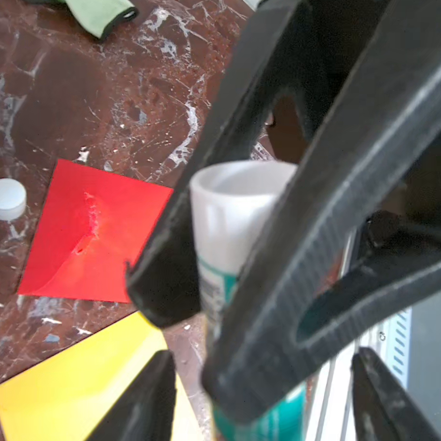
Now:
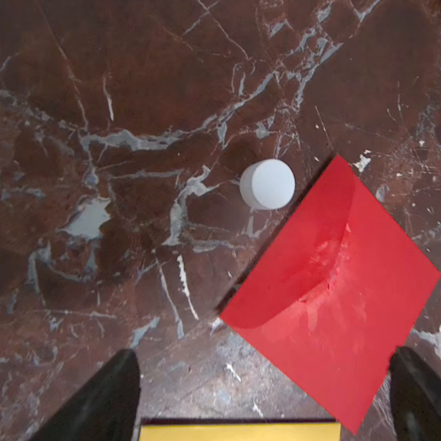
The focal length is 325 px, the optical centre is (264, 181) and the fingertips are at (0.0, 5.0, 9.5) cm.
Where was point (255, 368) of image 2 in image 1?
[68, 309]
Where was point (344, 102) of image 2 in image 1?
[48, 128]
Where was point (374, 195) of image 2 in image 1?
[103, 170]
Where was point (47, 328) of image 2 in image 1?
out of view
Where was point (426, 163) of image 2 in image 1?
[132, 135]
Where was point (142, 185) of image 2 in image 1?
out of view
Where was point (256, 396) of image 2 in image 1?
[78, 324]
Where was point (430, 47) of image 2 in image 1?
[97, 70]
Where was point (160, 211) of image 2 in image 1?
out of view
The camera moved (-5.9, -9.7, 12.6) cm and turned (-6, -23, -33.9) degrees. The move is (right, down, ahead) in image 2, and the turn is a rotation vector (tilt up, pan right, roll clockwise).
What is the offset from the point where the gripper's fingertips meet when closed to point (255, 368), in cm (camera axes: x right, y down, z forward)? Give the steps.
Same point in image 1: (68, 309)
Lens distortion: small
With the camera's turn undone = (68, 309) rotated by (6, 23, 33.9) degrees = (193, 182)
Disparity in y = 182 - 368 = -186 px
Pixels from centre = 182 - 181 = 1 px
Depth = (focal length * move down - pixels from centre * move ahead) / disparity = (325 * (-9.7) - 1 * 12.6) / (-186) = (-3152.5 - 12.6) / (-186) = -3165.1 / (-186) = 17.0 cm
Right of the camera ~ -0.5 cm
Down from the camera ~ 9.2 cm
From the fingertips = (right, down, depth) - fingertips = (-0.5, 9.2, 17.0) - (0.0, 5.0, 9.5) = (-0.5, 4.2, 7.5) cm
Would closing now pinch that exact spot? no
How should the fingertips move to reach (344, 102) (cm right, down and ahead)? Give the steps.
Same point in image 1: (48, 128)
Lens distortion: small
With the camera's turn undone = (48, 128) rotated by (6, 23, 33.9) degrees = (258, 37)
Disparity in x = 258 - 344 = -86 px
Pixels from centre = 258 - 264 = -6 px
Depth = (focal length * move right - pixels from centre * move ahead) / disparity = (325 * (-5.9) - (-6) * 12.6) / (-86) = (-1917.5 - (-75.6)) / (-86) = -1841.9 / (-86) = 21.4 cm
Right of the camera ~ 5.3 cm
Down from the camera ~ -4.9 cm
From the fingertips = (right, down, depth) - fingertips = (5.3, -4.9, 21.4) - (0.0, 5.0, 9.5) = (5.3, -9.9, 11.9) cm
Would closing now pinch that exact spot? no
